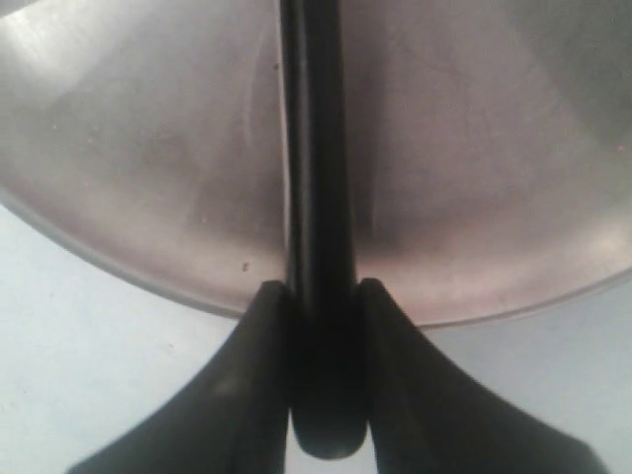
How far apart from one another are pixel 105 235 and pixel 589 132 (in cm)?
13.2

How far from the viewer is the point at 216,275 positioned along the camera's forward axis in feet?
0.454

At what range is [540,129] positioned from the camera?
126 mm

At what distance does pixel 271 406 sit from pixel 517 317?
0.095 m

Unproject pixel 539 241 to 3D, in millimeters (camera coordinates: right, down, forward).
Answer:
(61, 7, 132)

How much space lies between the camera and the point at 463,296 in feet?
0.449

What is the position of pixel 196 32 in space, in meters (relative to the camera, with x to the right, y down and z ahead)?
(-0.030, -0.046, 0.124)

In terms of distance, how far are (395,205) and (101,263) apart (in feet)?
0.282

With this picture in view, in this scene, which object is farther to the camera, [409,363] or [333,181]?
[333,181]

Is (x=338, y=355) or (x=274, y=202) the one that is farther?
(x=274, y=202)

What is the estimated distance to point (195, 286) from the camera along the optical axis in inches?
5.48

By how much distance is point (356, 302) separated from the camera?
108mm

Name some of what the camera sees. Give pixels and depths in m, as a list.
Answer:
- steel plate (128, 148): 0.132 m
- black knife (317, 177): 0.117 m

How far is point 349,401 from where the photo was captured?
72 millimetres

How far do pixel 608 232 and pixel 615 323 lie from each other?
0.032m

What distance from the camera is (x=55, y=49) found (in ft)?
0.411

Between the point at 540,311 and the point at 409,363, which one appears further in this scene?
the point at 540,311

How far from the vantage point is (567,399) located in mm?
149
